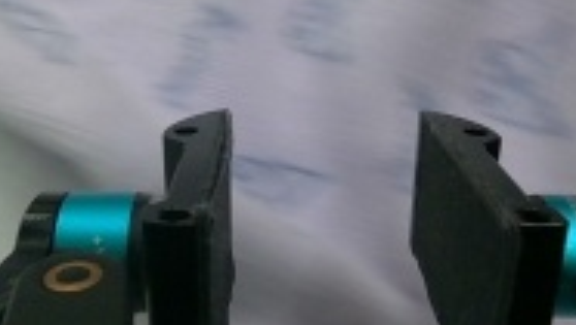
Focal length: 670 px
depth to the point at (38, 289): 67 millimeters
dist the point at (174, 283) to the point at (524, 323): 39 millimeters
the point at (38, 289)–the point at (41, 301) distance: 2 millimeters
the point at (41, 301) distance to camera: 65 millimeters
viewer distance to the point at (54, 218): 81 millimeters
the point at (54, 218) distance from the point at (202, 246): 21 millimeters
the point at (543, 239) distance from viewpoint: 73 millimeters
